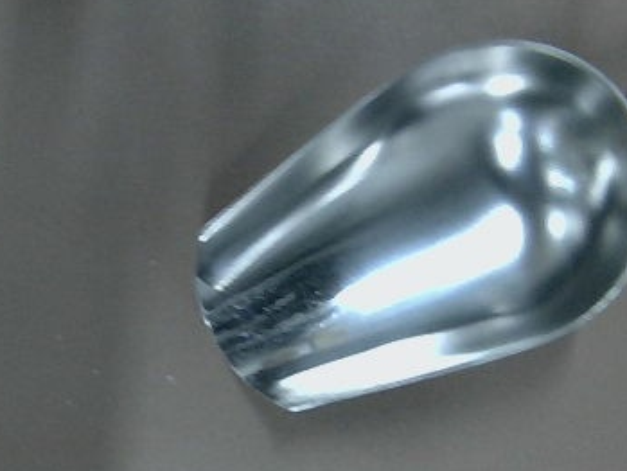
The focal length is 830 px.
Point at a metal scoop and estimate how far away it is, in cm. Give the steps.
Pixel: (469, 213)
Endpoints: (458, 51), (538, 344)
Size in pixels = √((538 - 458)² + (344 - 51)²) = 304 px
Real size ≈ 9.6 cm
Depth = focal length × real size / size in pixels = 830 × 9.6 / 304 = 26.2 cm
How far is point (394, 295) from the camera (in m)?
0.281
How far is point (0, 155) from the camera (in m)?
0.300
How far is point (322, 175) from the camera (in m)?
0.277
